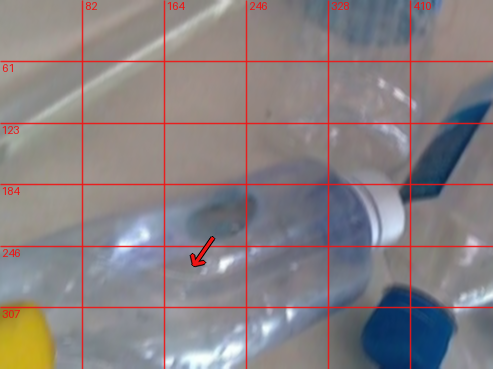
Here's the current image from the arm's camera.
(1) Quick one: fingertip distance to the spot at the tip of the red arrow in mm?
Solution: 74 mm
